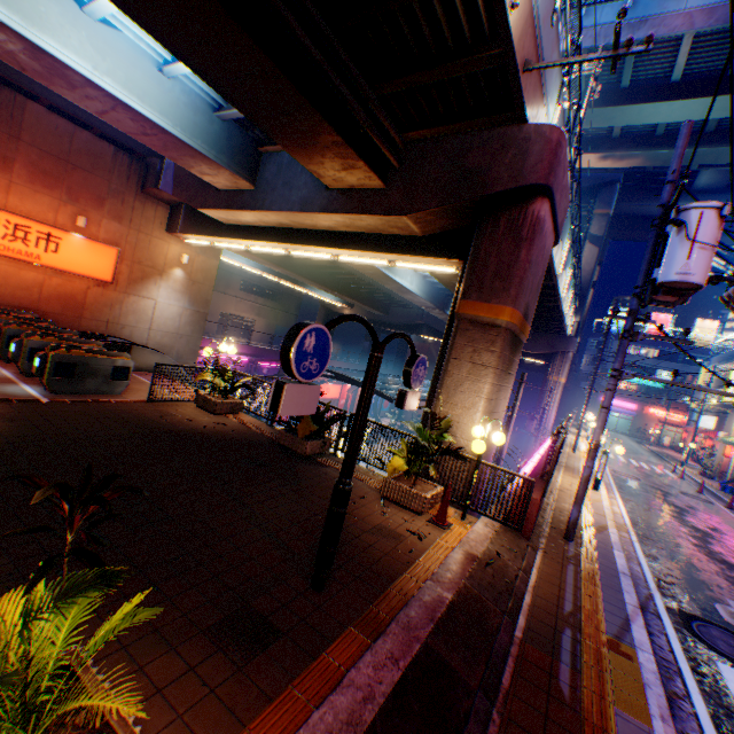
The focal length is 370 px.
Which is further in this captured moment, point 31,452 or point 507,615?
point 31,452

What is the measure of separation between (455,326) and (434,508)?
4592 millimetres

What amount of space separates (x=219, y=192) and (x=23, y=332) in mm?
7981

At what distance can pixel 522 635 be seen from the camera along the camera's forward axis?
501 cm

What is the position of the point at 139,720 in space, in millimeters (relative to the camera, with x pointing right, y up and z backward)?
(-1700, -2642, -2740)

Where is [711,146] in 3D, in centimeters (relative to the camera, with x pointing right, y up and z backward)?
(2465, 1579, -2625)

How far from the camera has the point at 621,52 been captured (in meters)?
6.61

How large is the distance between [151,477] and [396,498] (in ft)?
15.4

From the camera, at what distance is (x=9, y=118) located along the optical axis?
13.0m

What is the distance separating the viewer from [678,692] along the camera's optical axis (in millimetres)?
4977

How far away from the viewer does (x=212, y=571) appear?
448 cm

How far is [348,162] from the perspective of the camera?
954 cm

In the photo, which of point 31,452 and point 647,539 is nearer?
point 31,452

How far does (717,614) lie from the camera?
7.46 metres

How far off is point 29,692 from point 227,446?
684 cm

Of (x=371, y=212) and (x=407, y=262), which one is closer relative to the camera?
(x=371, y=212)

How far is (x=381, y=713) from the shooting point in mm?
3209

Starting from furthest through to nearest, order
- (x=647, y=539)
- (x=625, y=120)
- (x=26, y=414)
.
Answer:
(x=625, y=120)
(x=647, y=539)
(x=26, y=414)

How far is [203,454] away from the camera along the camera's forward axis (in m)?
7.95

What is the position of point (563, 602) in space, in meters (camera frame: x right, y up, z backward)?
(3.26, -3.90, -6.07)

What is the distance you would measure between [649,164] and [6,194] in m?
40.5

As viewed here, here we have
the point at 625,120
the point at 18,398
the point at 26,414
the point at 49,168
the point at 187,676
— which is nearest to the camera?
the point at 187,676

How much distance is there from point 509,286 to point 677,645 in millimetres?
7382
